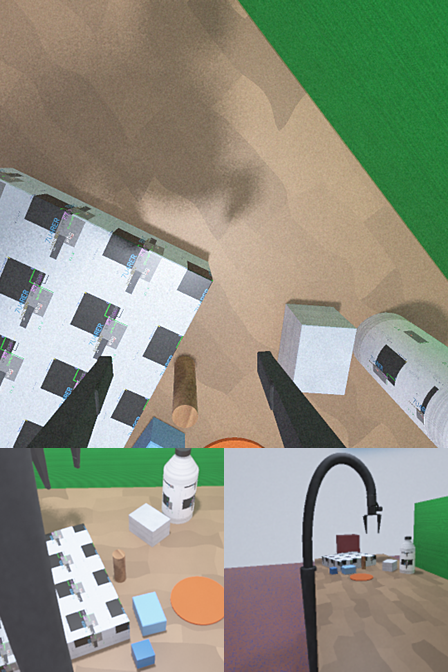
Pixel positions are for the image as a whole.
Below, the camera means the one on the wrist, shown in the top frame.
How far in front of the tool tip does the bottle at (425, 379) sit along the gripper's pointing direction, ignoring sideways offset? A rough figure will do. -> 4 inches.
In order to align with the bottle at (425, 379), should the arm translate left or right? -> Right.
